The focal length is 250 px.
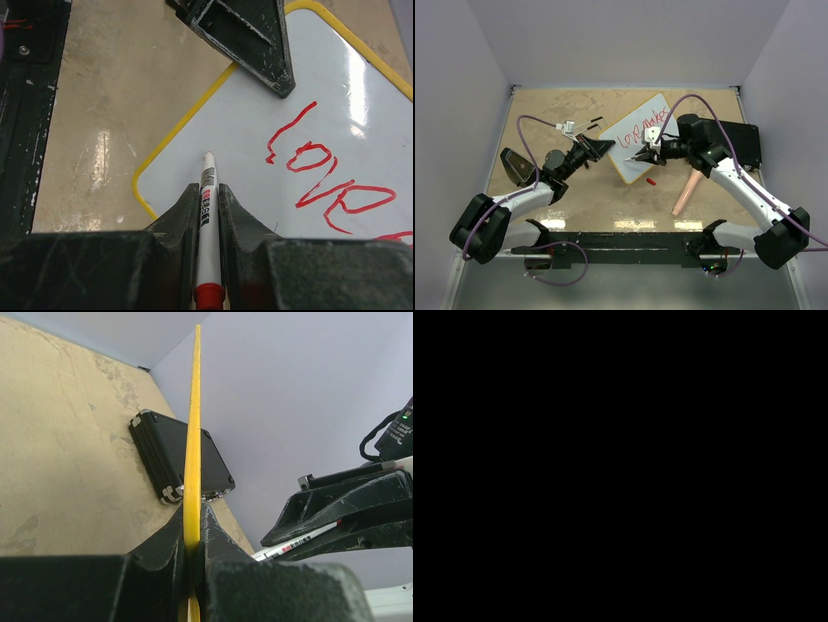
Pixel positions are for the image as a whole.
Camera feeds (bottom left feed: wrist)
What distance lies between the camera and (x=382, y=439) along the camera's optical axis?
27.2cm

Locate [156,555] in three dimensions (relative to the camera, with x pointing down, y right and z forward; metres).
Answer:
(0.026, -0.016, 0.075)

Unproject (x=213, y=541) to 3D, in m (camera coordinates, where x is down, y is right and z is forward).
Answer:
(0.026, 0.001, 0.089)

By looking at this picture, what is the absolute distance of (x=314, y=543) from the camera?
0.208 meters

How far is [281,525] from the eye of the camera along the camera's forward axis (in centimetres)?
22.2

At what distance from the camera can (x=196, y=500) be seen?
10.0cm

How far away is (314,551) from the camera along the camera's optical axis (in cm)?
20.5

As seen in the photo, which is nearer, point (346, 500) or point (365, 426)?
point (346, 500)

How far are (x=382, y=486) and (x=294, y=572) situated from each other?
0.211 metres

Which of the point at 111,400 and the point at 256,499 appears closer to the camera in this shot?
the point at 111,400

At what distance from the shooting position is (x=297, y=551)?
0.206 meters

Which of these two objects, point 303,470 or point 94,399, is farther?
point 303,470

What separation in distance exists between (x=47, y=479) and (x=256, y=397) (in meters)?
0.593

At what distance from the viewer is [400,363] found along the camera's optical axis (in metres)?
0.615

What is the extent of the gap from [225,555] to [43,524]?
30.6 cm

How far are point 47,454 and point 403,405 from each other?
773 millimetres

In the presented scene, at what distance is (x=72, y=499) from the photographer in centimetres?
35.1
